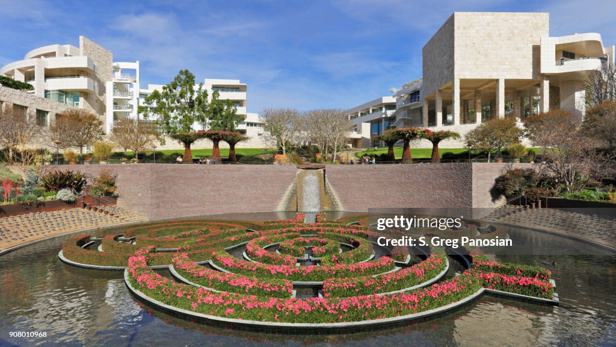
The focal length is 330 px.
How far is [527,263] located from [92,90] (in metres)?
75.0

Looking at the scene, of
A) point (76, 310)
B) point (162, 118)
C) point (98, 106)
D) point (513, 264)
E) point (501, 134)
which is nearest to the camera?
point (76, 310)

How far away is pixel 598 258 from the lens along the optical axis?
1912 cm

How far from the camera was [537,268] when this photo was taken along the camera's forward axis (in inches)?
566

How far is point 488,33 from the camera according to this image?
60.6 metres

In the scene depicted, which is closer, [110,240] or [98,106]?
[110,240]

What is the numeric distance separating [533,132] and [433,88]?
27.5m

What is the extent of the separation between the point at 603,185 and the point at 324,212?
28191mm

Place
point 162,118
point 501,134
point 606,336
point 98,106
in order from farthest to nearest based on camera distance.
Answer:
point 98,106 → point 162,118 → point 501,134 → point 606,336

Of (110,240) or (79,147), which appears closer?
(110,240)

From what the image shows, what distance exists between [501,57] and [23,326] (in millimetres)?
71489

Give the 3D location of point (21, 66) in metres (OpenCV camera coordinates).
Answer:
(-54.42, -20.27, 63.50)

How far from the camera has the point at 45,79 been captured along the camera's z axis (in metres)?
65.5

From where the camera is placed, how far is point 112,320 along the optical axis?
1199 centimetres

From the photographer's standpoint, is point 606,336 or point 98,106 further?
point 98,106

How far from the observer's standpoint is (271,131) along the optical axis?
65.3 metres

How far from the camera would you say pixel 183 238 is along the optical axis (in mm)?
22766

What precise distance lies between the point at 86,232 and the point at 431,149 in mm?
53058

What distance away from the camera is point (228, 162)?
143ft

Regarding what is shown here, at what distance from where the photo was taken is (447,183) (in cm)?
3728

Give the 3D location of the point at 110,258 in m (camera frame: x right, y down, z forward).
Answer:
(-10.65, 4.59, 18.03)

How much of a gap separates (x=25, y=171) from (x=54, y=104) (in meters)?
27.3

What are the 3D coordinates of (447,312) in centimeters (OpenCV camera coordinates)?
(525, 523, 1262)
